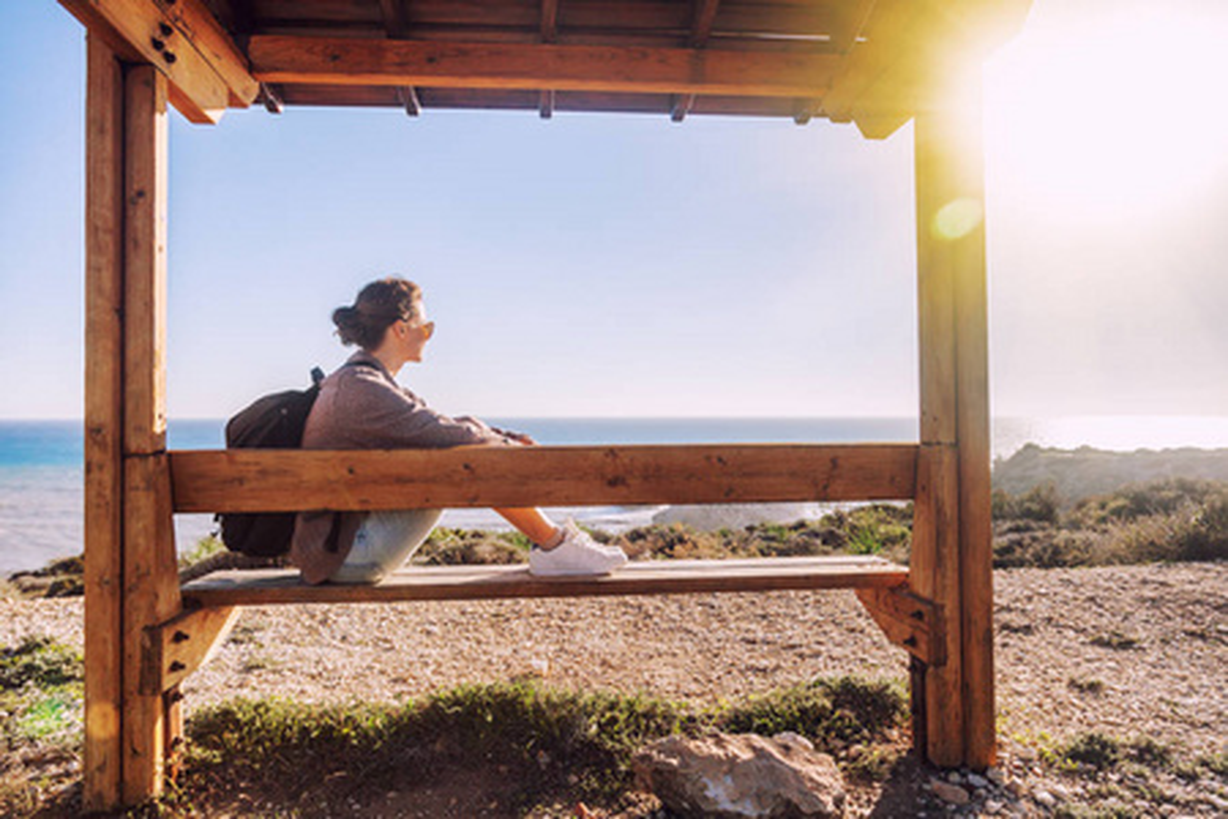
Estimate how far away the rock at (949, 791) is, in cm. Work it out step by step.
Edges: (929, 787), (969, 798)
Physical size: about 16.7 cm
Size in pixels = sqrt((969 - 929)^2 + (798 - 787)^2) = 41 px
Focal length: about 680 px
Distance from the camera = focal length * physical size / size in pixels = 680 * 16.7 / 41 = 277.0 cm
